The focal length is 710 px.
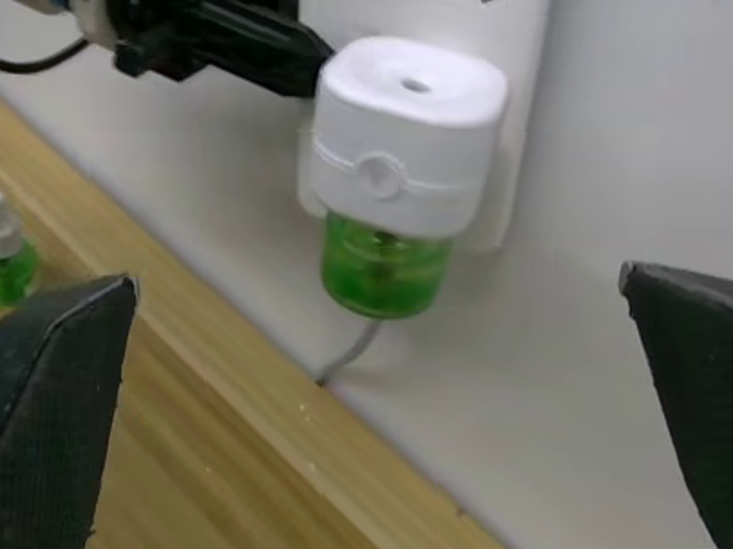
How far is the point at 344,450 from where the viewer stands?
0.43 metres

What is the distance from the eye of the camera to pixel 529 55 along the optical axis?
0.24 meters

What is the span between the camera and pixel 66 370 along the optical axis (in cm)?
7.6

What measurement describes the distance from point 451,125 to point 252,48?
0.09 metres

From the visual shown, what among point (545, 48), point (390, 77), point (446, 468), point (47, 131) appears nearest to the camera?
point (390, 77)

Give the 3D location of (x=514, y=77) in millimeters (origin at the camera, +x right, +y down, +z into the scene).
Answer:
(52, -70, 250)

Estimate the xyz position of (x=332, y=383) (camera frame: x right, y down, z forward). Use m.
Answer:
(-0.022, 0.069, 0.464)

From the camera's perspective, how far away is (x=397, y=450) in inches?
17.95

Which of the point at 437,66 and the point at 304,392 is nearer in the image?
the point at 437,66

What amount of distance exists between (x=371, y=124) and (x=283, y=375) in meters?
0.27

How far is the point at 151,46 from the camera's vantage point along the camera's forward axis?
0.26 m

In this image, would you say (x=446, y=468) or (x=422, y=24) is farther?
(x=446, y=468)

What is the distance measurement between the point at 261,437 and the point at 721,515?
1.188 feet

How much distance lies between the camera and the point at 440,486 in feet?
1.38

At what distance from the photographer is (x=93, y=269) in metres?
0.49

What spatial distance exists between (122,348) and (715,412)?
7.4cm

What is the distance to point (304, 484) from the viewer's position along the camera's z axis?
408mm

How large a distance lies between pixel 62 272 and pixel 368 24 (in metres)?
0.32

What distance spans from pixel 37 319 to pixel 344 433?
0.37 meters

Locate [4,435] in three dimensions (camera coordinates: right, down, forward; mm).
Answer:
(-32, 14, 63)

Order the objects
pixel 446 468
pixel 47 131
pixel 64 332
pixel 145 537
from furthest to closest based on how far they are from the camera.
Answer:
pixel 47 131 → pixel 446 468 → pixel 145 537 → pixel 64 332

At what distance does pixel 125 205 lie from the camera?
53.8 centimetres
